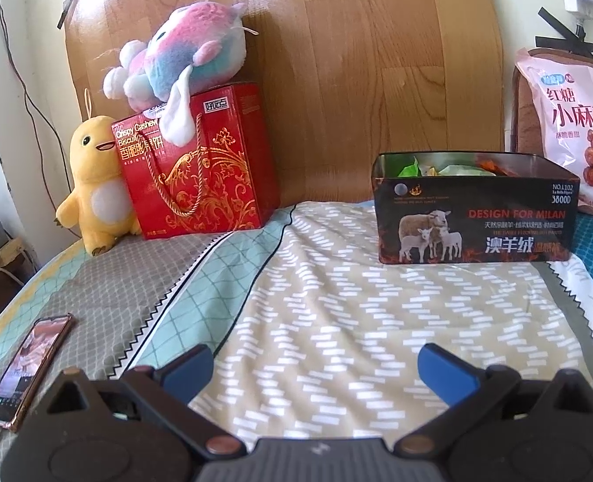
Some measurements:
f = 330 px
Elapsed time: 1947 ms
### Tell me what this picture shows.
A gripper faces a bed with a patterned cover, on which there are plush toys, a red gift box, an open black box, a phone and a pink and white packet.

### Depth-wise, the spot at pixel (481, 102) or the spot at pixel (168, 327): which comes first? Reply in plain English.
Going with the spot at pixel (168, 327).

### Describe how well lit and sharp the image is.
The scene is evenly lit and mostly clear, with slightly soft detail.

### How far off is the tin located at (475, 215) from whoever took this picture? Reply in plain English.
Depth: 10.1 in.

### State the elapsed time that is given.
1947 ms

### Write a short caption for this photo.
Plush toys and boxes sit on a patterned bed in front of a robot gripper.

